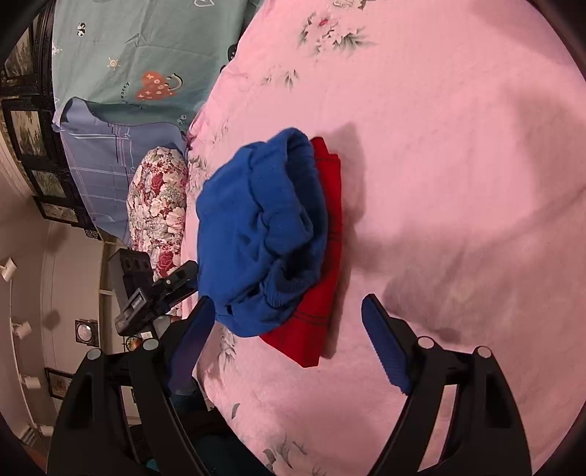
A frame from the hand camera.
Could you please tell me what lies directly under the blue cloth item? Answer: The blue cloth item lies on top of a folded red cloth item.
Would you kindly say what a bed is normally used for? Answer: Sleeping or resting
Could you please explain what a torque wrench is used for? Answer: A torque wrench is used to tighten a nut or bolt to a specific torque.
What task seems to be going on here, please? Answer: Clothes or cloth items seem to be being folded and stacked.
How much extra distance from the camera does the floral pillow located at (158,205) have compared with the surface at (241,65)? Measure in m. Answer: About 0.277 meters.
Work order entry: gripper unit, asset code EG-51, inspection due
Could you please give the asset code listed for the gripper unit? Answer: EG-51
